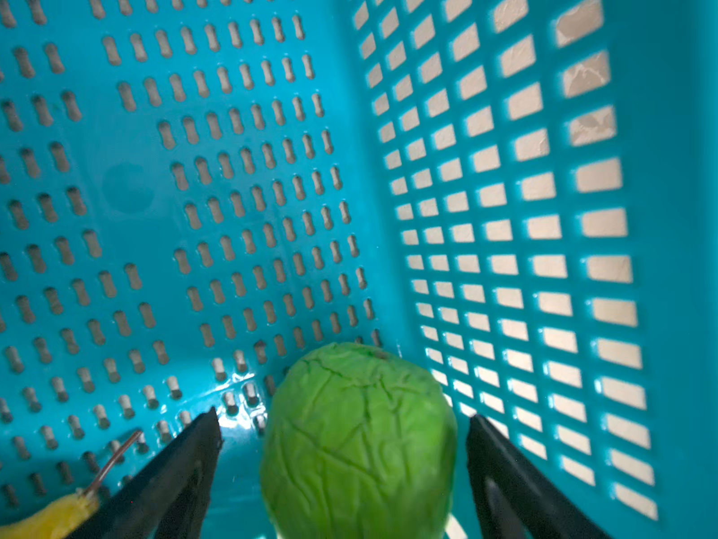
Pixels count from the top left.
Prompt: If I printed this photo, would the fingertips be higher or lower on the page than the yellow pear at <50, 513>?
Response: higher

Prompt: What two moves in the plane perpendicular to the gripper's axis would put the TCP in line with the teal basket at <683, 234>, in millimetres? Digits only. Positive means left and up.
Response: -71, 64

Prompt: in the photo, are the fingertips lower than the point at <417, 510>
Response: nope

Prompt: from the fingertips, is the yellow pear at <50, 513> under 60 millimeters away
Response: nope

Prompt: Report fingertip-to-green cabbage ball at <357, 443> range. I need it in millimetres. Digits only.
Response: 12

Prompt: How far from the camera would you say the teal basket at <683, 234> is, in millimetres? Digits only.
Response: 62

